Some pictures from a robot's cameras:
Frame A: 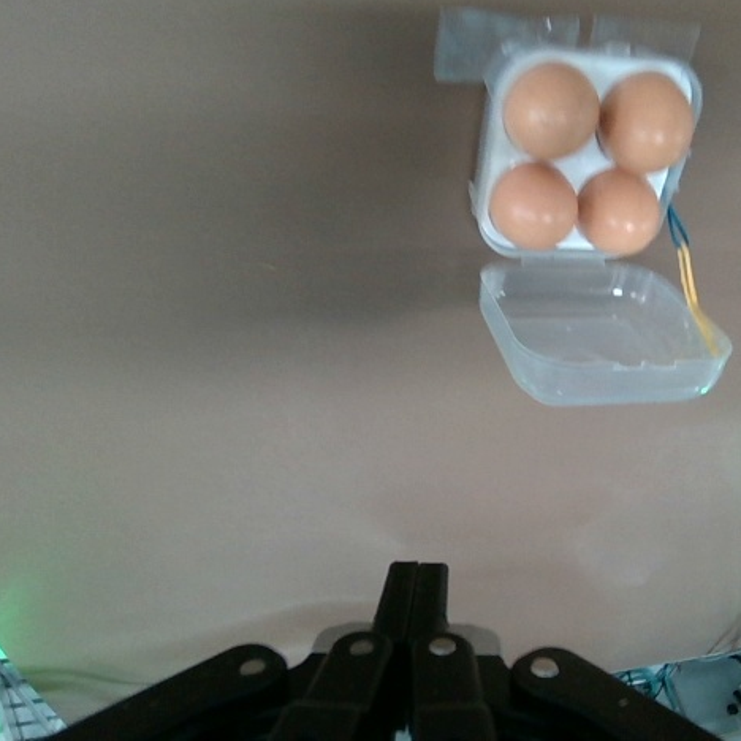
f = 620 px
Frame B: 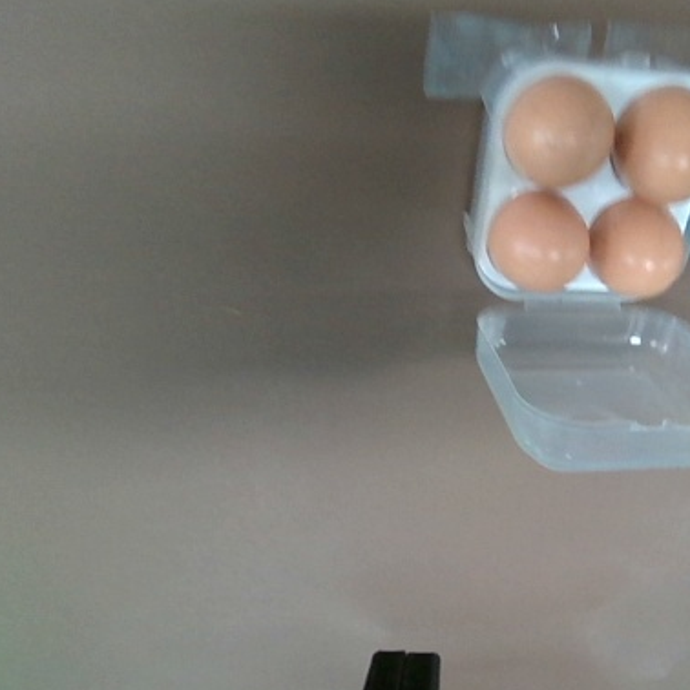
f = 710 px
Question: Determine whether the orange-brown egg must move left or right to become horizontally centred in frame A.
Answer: left

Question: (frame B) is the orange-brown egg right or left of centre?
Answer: right

